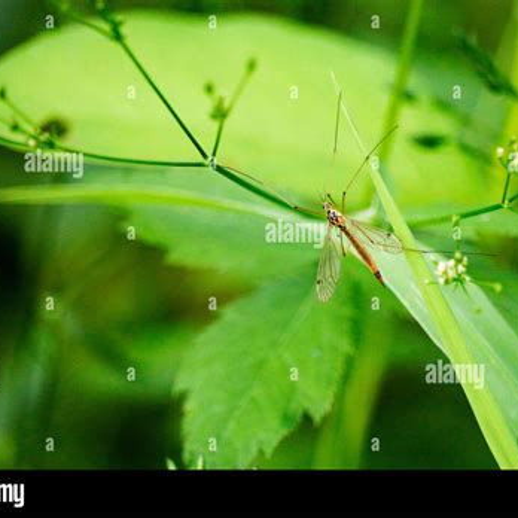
whats closer to the camera the plant stem at (161,97) or the crane fly at (349,225)
Options: the plant stem | the crane fly
the plant stem

Distance of the green foliage at (262,371) from the lens?
Options: 70 millimeters | 228 millimeters | 39 millimeters | 126 millimeters
228 millimeters

What's the distance from my viewpoint to the thin green stem at (127,160)?
Options: 399 millimeters | 217 millimeters
217 millimeters

Please tell me the depth of the green leaf at (502,366) as seen from the camera.
Options: 484 millimeters | 317 millimeters | 739 millimeters | 207 millimeters
207 millimeters

